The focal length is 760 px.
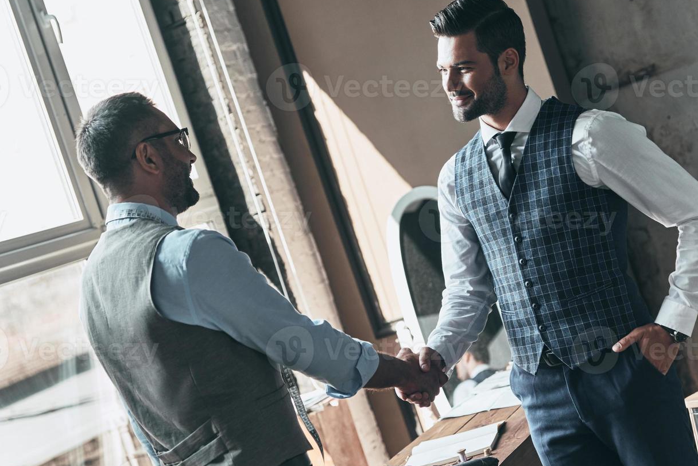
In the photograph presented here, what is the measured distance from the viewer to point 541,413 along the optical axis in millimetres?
1595

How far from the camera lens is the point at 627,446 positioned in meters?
1.50

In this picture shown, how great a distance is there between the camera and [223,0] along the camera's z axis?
374cm

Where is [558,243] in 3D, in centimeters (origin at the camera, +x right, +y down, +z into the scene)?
(43, 2, 156)

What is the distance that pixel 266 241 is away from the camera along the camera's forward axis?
3684 mm

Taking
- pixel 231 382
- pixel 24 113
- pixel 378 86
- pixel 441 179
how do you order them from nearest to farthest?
pixel 231 382 → pixel 441 179 → pixel 24 113 → pixel 378 86

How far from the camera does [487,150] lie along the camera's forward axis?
172 cm

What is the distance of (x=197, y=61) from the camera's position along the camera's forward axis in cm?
364

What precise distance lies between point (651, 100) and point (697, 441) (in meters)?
1.33

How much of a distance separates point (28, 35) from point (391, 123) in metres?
1.61

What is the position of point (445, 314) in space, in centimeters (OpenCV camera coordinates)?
(24, 20, 192)

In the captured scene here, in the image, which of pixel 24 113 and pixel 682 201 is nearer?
pixel 682 201

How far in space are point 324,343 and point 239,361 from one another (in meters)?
0.20

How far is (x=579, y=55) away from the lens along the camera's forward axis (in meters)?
3.12

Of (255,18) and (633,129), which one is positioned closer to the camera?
(633,129)

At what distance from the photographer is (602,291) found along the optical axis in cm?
155

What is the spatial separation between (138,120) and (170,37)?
2.22 m

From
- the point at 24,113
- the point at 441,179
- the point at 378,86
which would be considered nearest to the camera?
the point at 441,179

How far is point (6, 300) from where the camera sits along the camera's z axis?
110 inches

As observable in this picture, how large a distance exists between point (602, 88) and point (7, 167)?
2.39 meters

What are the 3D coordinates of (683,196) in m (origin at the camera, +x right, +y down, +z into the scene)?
(0.67, -0.07, 1.54)

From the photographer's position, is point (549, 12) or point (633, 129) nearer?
point (633, 129)

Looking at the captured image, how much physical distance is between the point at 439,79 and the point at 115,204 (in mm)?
2107
